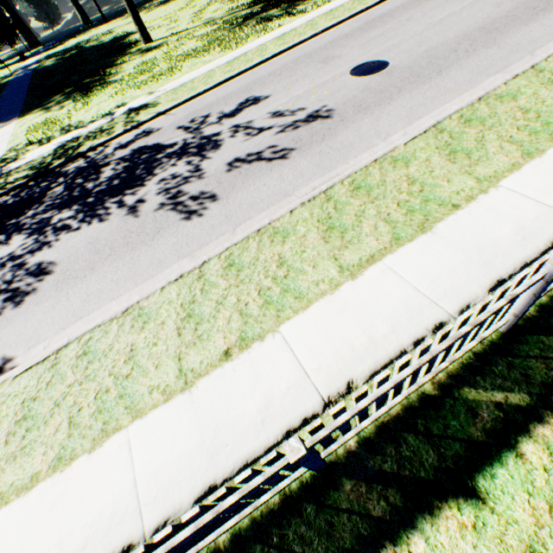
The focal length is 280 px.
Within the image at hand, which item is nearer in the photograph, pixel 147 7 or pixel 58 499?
pixel 58 499

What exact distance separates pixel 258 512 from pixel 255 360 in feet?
4.91

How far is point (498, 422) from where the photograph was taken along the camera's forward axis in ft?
8.64

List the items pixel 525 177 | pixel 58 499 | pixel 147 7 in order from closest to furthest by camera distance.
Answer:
pixel 58 499
pixel 525 177
pixel 147 7

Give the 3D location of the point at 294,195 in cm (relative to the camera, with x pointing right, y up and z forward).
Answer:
(36, 163, 558)

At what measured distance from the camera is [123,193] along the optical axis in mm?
7613

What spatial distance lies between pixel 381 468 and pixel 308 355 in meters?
1.31

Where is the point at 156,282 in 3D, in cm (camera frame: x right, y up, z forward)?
(-221, -10, 511)

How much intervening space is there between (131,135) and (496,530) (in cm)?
1309

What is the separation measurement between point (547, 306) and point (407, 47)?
9.10 metres

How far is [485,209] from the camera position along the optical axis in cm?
402

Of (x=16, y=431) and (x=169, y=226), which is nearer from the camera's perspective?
(x=16, y=431)

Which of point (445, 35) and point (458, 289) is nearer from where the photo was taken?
point (458, 289)

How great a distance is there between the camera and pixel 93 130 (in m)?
11.6

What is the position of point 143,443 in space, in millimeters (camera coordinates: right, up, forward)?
(-1580, -1991, 3293)

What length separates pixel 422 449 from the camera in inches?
105

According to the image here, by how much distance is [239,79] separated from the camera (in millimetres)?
10914

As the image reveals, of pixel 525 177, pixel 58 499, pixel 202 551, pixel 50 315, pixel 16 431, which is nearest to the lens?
pixel 202 551

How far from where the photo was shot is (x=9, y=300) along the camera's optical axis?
597 cm

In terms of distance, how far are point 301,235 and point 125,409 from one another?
3576mm

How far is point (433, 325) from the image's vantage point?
3234mm

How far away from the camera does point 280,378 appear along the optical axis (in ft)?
10.9

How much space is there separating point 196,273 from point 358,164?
12.3ft
